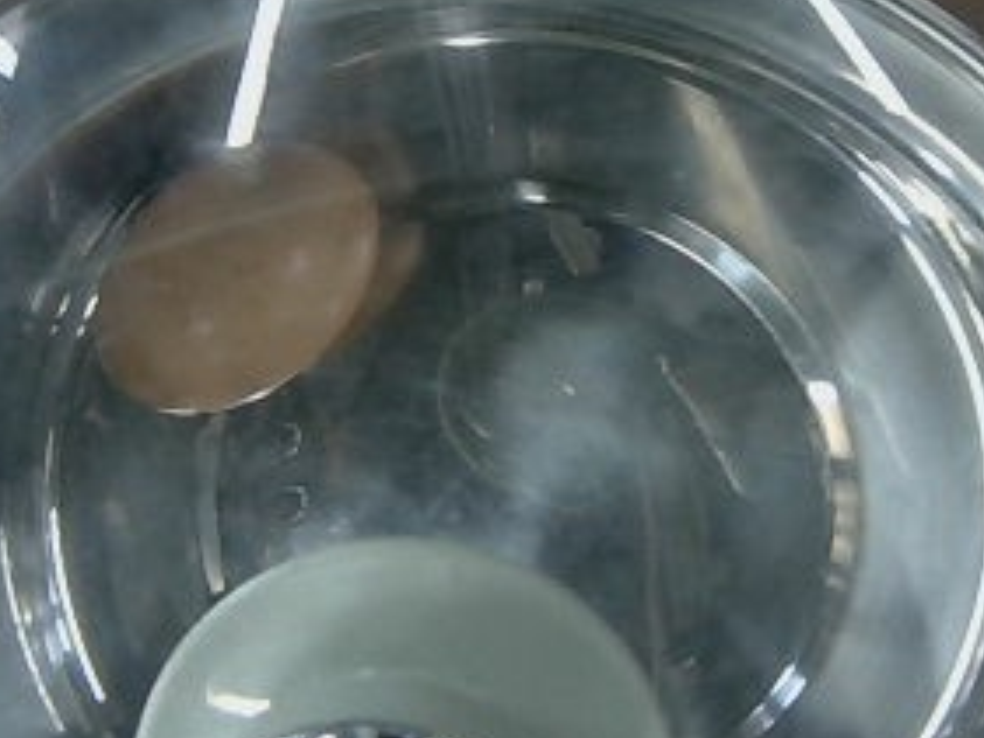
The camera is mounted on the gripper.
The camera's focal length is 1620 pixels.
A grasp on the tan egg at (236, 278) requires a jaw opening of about 4.1 cm.
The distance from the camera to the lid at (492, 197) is 31.6 cm.
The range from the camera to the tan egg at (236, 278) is 29.1 cm.
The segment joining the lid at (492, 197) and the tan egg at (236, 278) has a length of 5.3 cm.
